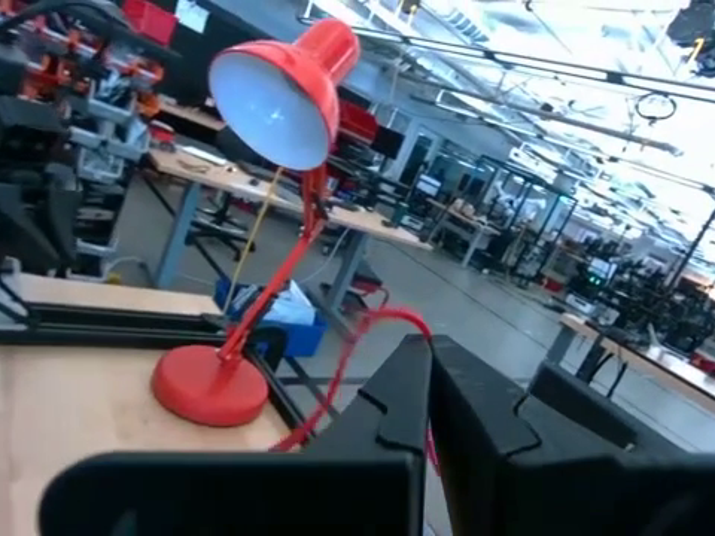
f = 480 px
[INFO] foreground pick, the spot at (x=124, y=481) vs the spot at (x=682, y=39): The spot at (x=124, y=481)
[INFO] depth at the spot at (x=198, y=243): 11 ft
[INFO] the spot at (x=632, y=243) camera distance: 16 ft
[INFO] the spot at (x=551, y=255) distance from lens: 17 ft
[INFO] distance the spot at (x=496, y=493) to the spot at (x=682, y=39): 13 ft
